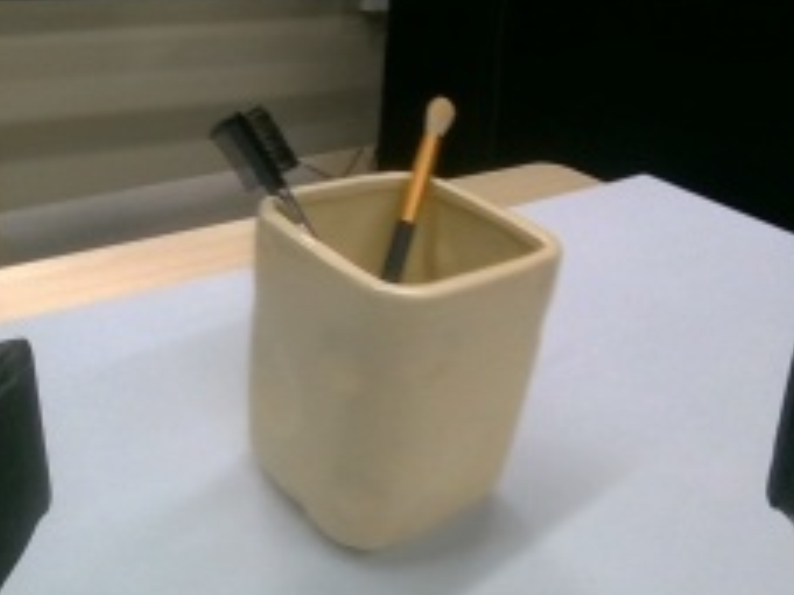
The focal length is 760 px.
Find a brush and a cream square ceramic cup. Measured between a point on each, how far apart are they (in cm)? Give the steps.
Brush: pixel (438, 113), depth ~ 28.4 cm
Cream square ceramic cup: pixel (390, 362), depth ~ 21.9 cm
Difference across the image ~ 9.2 cm
Depth difference = 28.4 - 21.9 = 6.5 cm
Straight-line distance = sqrt(difference across the image**2 + depth difference**2) = sqrt(9.2**2 + 6.5**2) = 11.3 cm
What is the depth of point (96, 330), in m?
0.371
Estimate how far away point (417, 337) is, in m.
0.215
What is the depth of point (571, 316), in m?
0.426
